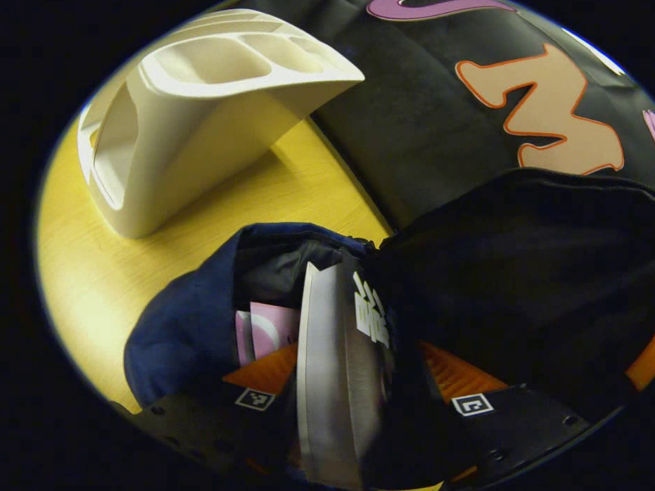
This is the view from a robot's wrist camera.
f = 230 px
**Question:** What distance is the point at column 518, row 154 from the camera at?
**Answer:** In this image, the depth of the point at column 518, row 154 is roughly 9.7 inches.

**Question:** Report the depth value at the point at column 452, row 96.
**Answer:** The depth at the point at column 452, row 96 is 9.6 inches.

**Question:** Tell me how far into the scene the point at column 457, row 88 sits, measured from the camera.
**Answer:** The range from the camera to the point at column 457, row 88 is 9.1 inches.

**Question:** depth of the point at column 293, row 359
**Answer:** The estimated depth of the point at column 293, row 359 from the camera is 4.1 inches.

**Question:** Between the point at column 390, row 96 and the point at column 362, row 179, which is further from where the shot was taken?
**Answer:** Between the point at column 362, row 179 and the point at column 390, row 96, the more distant from the lens is the point at column 362, row 179.

